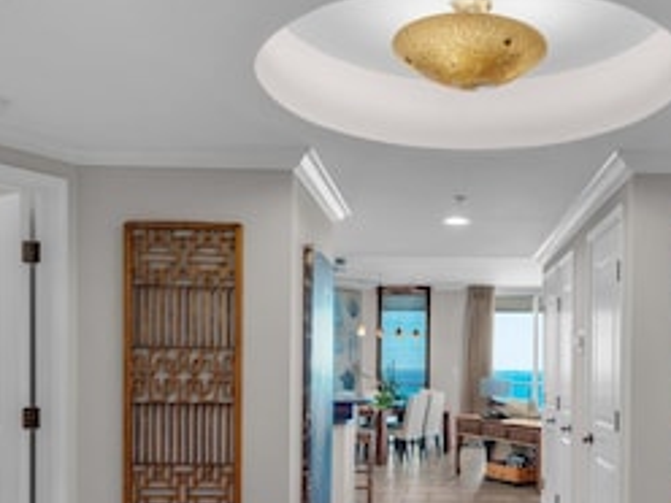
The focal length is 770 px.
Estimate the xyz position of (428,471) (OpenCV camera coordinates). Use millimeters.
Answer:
(1142, 2684, 8960)

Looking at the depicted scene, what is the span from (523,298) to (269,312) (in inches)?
328

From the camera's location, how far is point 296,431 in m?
3.61

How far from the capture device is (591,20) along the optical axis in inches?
107

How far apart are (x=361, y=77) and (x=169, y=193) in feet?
3.39

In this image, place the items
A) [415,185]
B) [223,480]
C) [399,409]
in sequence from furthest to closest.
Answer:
1. [399,409]
2. [415,185]
3. [223,480]

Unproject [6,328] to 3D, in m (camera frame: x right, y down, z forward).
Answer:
(-1.42, 0.37, 3.64)

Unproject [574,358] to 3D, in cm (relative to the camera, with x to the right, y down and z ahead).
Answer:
(163, 73, 499)

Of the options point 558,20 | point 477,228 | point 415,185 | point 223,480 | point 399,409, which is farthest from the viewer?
point 399,409

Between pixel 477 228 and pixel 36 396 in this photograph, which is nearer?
pixel 36 396

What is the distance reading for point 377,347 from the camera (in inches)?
436

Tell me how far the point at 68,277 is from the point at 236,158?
921 mm

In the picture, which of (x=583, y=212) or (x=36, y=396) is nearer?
(x=36, y=396)

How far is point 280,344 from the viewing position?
3.57 m

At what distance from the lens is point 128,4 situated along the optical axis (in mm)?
2298

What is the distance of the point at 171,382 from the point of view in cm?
359

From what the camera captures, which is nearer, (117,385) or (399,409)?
(117,385)

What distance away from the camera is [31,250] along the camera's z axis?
3.67 meters

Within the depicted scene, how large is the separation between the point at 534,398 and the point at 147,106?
7.84 m

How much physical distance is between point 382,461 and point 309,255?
5.81 m

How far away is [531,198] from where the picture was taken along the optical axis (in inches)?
174

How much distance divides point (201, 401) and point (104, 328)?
1.81ft

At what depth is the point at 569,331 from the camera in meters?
5.31
